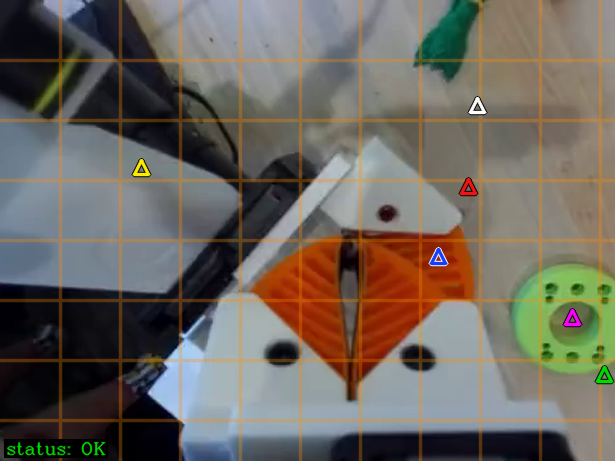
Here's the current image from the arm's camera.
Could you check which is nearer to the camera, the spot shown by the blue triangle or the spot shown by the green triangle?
The spot shown by the blue triangle.
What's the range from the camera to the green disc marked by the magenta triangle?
Roughly 0.371m.
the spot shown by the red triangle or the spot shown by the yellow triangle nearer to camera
The spot shown by the yellow triangle.
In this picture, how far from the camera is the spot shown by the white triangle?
Roughly 0.354m.
